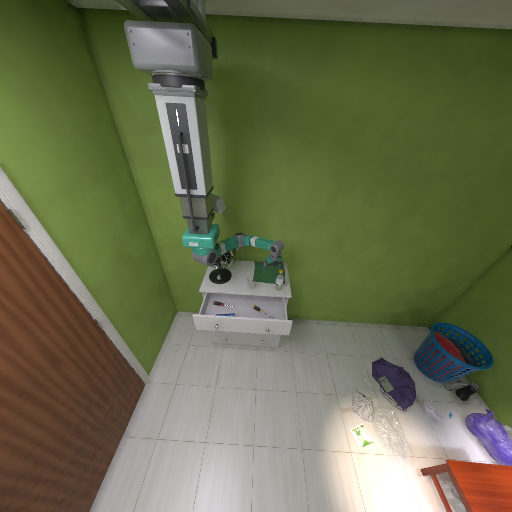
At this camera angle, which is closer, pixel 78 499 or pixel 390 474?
pixel 78 499

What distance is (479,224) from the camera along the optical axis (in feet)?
5.399

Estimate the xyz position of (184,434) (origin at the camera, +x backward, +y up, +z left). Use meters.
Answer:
(-1.605, -1.508, 0.604)

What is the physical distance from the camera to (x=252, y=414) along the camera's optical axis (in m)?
1.731

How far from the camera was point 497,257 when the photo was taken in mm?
1840

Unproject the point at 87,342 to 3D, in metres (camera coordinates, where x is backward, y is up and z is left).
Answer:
(-1.183, -0.539, 1.049)

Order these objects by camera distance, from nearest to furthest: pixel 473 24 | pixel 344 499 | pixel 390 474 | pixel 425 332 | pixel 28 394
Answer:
1. pixel 28 394
2. pixel 473 24
3. pixel 344 499
4. pixel 390 474
5. pixel 425 332

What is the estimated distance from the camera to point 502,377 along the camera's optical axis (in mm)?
1760

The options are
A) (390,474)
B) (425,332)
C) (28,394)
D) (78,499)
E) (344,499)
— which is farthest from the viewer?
(425,332)

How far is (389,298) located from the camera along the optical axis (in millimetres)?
2248

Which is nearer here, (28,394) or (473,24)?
(28,394)

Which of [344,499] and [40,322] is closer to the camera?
[40,322]

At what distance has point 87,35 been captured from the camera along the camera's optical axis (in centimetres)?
107.1

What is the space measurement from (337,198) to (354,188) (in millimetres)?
139

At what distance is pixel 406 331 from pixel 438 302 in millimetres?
530

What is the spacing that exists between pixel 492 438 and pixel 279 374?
5.816ft

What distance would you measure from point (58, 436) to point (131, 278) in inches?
38.07

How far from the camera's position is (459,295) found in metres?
2.169

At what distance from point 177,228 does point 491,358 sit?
313.0cm

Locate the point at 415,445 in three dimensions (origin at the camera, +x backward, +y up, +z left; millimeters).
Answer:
(-1613, -1609, -1354)

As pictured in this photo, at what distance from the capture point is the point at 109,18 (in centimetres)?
103.0

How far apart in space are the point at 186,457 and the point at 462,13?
3.156 meters

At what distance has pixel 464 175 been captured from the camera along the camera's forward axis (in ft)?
4.656
